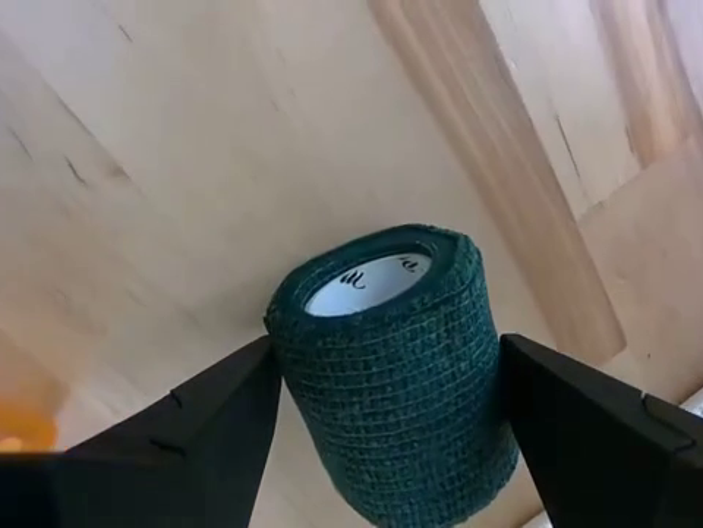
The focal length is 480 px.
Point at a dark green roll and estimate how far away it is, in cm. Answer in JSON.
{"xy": [380, 324], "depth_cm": 8.3}
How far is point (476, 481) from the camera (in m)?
0.095
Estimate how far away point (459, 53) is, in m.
0.112
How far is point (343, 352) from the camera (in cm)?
8.5
